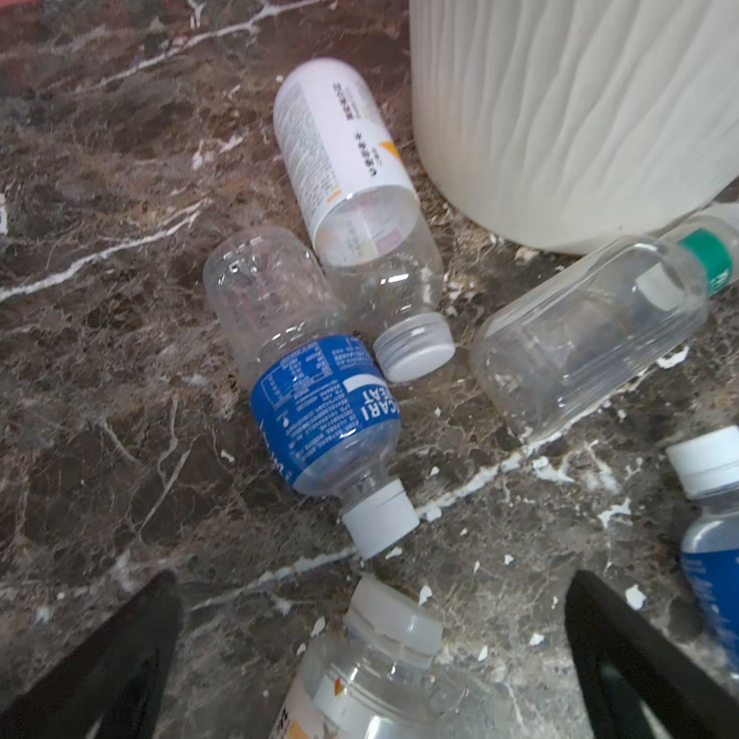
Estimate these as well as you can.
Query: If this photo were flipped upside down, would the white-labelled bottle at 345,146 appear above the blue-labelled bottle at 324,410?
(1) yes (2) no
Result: (2) no
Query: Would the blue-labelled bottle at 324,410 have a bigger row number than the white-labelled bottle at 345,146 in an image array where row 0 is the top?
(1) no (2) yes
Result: (2) yes
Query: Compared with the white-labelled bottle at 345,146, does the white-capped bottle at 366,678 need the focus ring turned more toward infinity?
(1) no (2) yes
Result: (1) no
